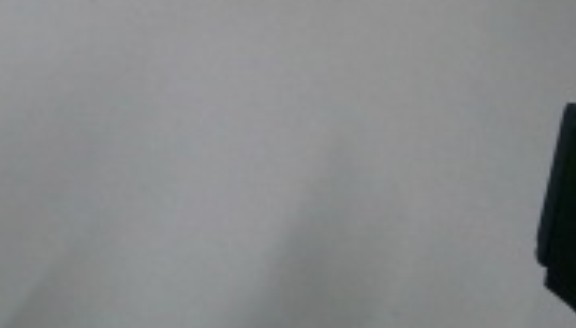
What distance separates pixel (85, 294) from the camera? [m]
0.134 m
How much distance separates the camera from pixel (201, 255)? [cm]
14.6 cm
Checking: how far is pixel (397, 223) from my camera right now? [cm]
16.5 cm
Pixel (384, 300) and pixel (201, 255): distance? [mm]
38 mm
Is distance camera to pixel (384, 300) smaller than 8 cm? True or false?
false
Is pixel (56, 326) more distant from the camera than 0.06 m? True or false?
true
